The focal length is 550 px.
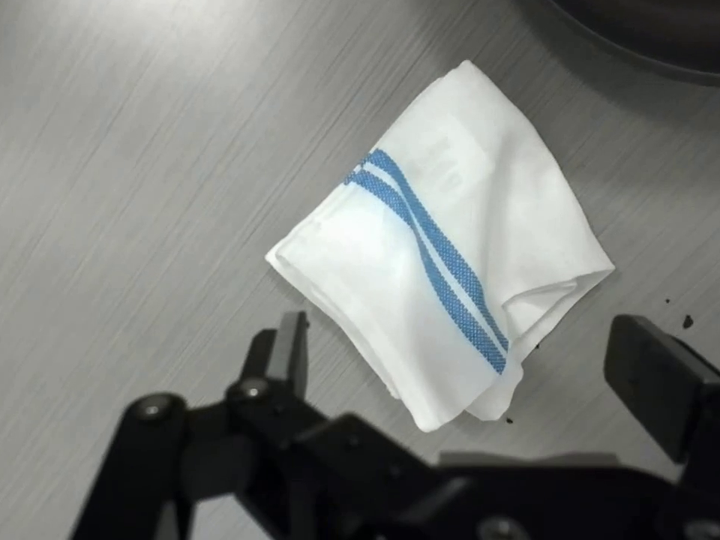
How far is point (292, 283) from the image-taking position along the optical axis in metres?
0.347

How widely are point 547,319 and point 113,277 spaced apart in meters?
0.281

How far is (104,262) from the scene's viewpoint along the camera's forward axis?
354 mm

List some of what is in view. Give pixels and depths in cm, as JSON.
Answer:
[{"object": "pan", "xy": [719, 37], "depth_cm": 29.3}, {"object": "towel", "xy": [427, 226], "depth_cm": 31.4}]

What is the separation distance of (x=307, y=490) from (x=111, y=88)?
0.305m

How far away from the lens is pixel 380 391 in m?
0.374

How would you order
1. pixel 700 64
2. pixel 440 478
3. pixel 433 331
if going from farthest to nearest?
pixel 433 331, pixel 700 64, pixel 440 478

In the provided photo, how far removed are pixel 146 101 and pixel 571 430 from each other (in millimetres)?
346

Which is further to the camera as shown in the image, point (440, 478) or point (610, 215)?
point (610, 215)

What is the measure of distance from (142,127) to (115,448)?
27.7 cm

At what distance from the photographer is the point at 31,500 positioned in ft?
1.364

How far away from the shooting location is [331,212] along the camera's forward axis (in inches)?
12.84

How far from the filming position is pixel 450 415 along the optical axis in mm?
355

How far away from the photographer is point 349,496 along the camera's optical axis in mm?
85

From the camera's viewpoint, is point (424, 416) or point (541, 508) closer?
point (541, 508)

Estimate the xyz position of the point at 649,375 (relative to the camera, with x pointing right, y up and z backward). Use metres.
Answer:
(0.074, -0.027, -0.141)

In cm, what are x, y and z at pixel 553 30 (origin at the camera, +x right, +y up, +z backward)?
(10.6, 13.2, -30.5)

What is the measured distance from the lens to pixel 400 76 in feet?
1.037
